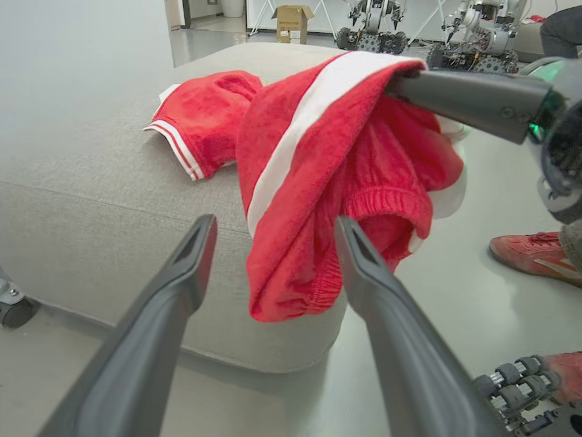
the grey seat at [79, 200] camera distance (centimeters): 34
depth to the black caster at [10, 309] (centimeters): 51
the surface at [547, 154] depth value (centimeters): 12
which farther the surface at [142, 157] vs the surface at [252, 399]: surface at [252, 399]
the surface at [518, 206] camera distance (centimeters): 92
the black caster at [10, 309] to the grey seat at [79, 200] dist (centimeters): 37
